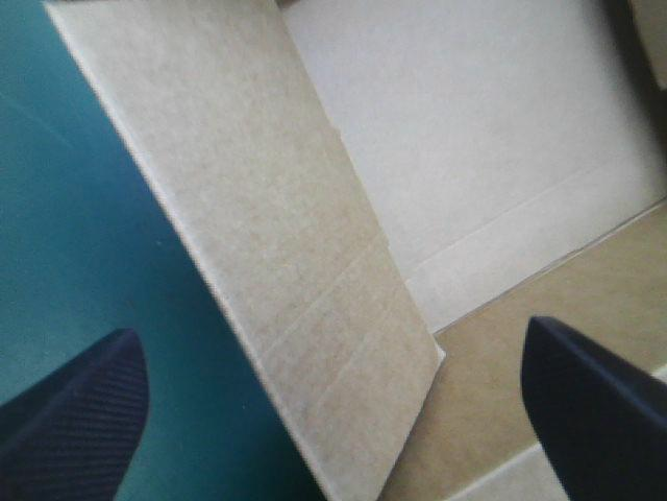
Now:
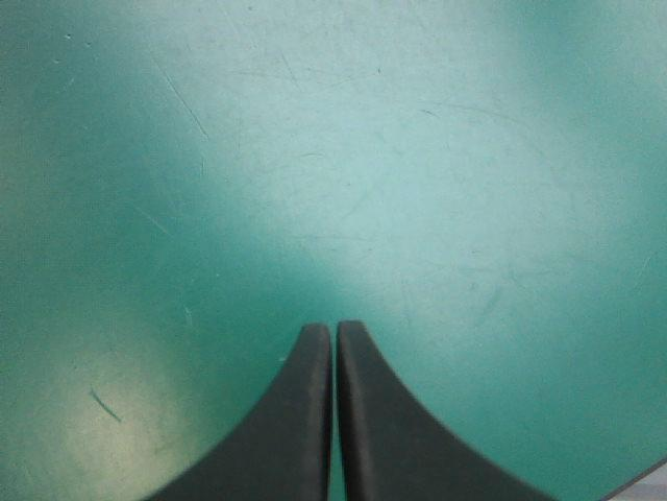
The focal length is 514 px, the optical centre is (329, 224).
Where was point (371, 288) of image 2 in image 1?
out of view
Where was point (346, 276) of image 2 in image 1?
out of view
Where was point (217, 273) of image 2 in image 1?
out of view
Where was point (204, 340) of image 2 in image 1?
out of view
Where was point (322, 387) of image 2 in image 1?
on the gripper
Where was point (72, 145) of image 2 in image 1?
out of view
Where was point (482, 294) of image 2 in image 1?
out of view
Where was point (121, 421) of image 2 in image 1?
out of view
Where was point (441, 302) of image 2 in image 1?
out of view
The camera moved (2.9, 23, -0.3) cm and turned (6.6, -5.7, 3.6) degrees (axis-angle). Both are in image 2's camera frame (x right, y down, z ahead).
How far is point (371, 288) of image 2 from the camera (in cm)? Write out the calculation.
Match in image 1: out of view, so can't triangulate
Estimated depth ~ 24.6 cm
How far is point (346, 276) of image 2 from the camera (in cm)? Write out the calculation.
Match in image 1: out of view, so can't triangulate
Estimated depth ~ 24.6 cm
